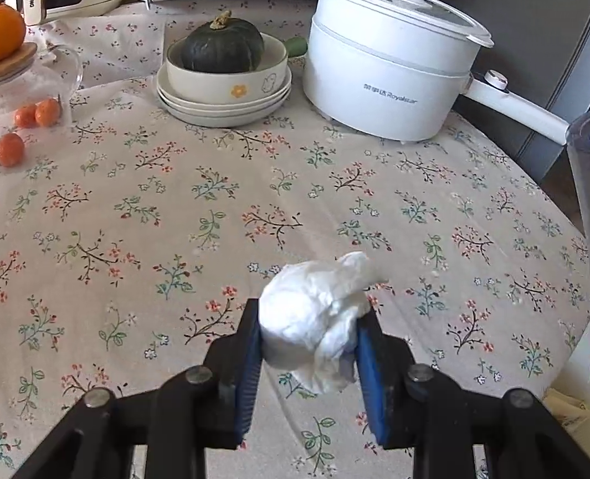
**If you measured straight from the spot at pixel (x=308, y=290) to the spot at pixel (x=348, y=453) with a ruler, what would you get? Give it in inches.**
Around 6.5 inches

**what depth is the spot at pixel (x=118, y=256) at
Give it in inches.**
Around 10.4 inches

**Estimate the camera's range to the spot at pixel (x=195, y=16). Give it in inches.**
Around 16.6 inches

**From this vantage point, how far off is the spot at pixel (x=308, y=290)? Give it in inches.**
Around 4.1 inches

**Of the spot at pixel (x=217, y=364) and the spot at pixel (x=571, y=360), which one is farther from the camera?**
The spot at pixel (x=571, y=360)

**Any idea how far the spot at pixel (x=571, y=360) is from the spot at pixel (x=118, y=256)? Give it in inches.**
Around 19.2 inches

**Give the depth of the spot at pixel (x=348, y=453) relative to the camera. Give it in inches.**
Around 7.8 inches

